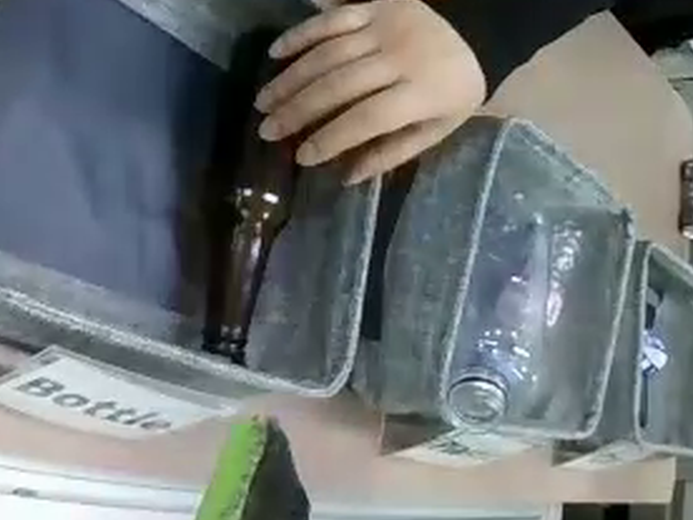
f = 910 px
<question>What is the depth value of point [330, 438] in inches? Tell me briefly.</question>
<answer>25.5 inches from the camera.</answer>
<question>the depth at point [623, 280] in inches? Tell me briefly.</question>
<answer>It's 32.6 inches away.</answer>
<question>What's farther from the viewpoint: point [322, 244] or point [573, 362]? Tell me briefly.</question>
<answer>It's point [573, 362].</answer>
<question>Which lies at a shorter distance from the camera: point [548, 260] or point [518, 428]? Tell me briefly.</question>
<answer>Point [518, 428], by the look of it.</answer>
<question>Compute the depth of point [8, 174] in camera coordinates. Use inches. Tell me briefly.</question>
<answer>Roughly 17.6 inches.</answer>
